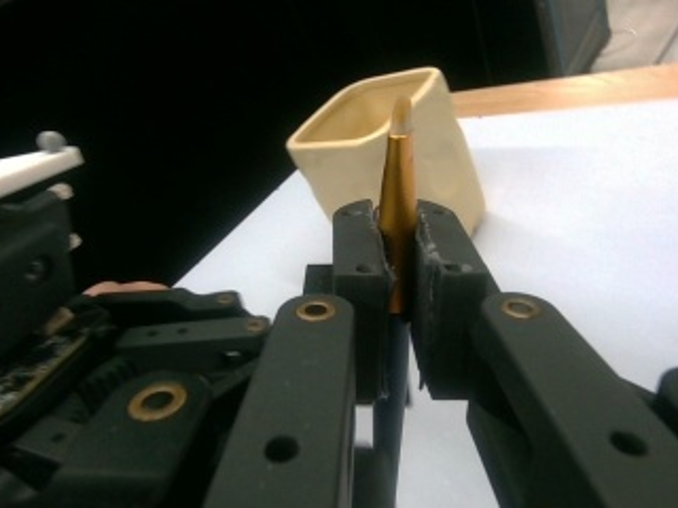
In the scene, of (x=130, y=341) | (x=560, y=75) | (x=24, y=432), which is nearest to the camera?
(x=24, y=432)

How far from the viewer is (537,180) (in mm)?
329

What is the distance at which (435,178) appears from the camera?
0.27 m

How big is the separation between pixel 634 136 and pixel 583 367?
32.5 cm

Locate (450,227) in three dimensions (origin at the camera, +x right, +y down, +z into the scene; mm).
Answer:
(24, -6, 99)

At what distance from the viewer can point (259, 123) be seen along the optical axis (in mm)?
1050

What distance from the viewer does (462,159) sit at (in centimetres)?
28.3

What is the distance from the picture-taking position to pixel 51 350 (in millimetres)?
140

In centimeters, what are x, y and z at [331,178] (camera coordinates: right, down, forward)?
(-0.4, -4.4, 27.3)

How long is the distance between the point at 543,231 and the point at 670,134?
11.6 cm

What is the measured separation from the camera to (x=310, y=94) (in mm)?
1152

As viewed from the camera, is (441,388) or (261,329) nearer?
(441,388)

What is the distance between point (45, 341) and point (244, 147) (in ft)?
3.05

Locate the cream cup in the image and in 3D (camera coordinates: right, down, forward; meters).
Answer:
(439,166), at (0.059, -0.052, 0.268)

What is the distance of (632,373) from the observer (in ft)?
0.65

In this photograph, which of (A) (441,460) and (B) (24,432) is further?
(A) (441,460)

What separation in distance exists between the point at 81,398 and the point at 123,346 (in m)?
0.02

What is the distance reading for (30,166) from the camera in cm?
13.9
